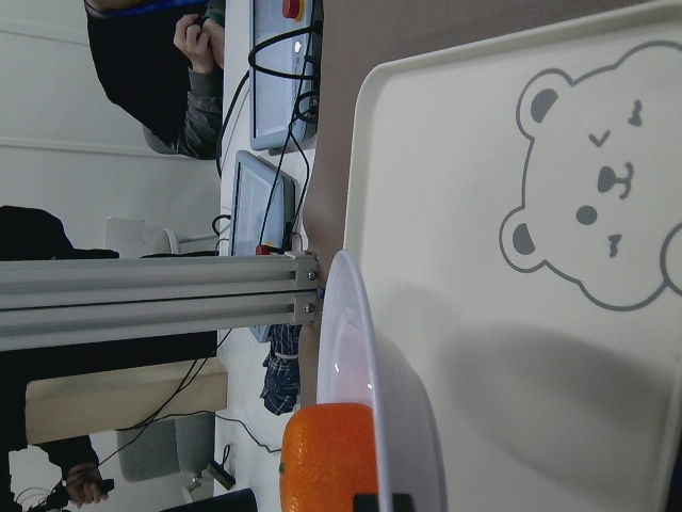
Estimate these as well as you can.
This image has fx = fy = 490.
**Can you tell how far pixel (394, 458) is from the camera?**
about 14.7 cm

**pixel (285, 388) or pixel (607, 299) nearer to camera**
pixel (607, 299)

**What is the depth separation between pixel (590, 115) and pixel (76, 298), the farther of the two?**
about 15.1 cm

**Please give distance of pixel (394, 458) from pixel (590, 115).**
about 18.6 cm

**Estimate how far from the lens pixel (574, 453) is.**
about 24.6 cm

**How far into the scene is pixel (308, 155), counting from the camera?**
about 60.9 cm

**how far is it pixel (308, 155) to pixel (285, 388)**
about 35.4 cm

